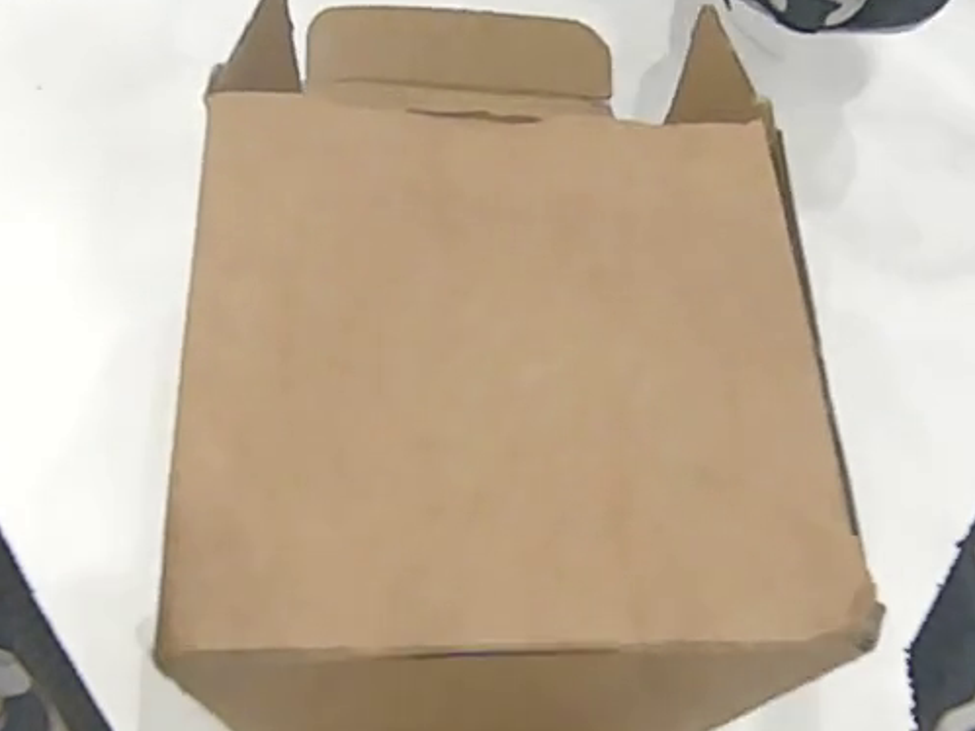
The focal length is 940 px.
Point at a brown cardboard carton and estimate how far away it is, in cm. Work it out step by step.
Position in the image: (508, 466)
Edges: (182, 360), (829, 411)
Apparent span = sqrt((829 - 182)^2 + (411 - 360)^2) = 649 px
Actual span: about 8.0 cm
Depth = focal length * actual span / apparent span = 940 * 8.0 / 649 = 11.6 cm
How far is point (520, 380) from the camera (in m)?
0.115
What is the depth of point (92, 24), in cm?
23.9
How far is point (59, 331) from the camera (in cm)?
20.1
